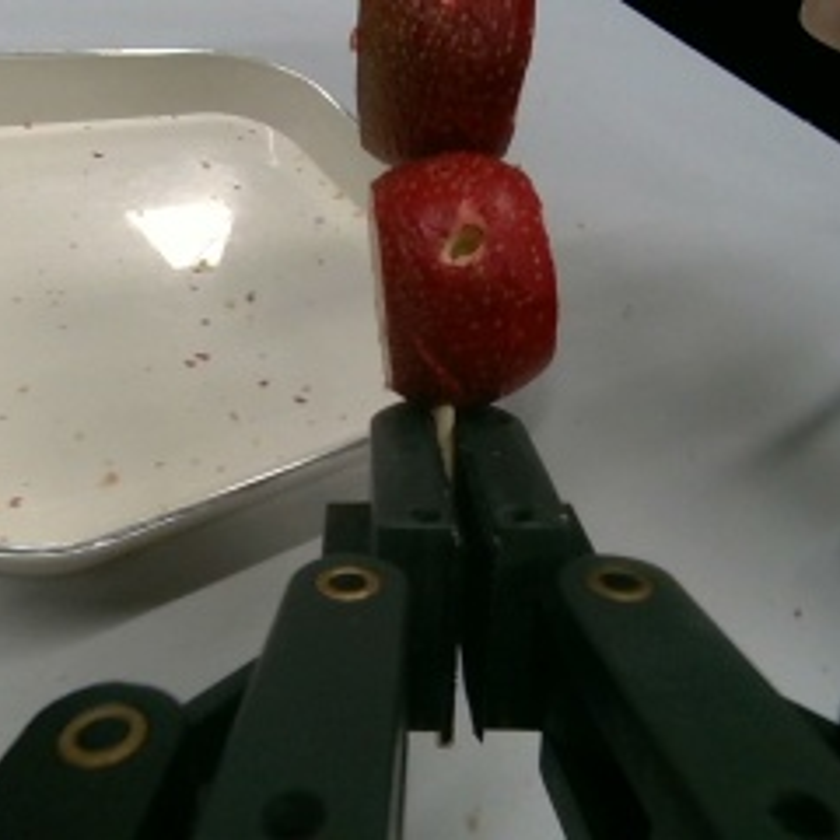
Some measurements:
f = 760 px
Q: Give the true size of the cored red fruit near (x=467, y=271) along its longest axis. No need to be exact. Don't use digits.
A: three centimetres
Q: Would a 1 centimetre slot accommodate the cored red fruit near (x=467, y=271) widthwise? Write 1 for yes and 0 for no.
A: 0
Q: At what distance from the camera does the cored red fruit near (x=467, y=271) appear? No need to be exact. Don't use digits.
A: nine centimetres
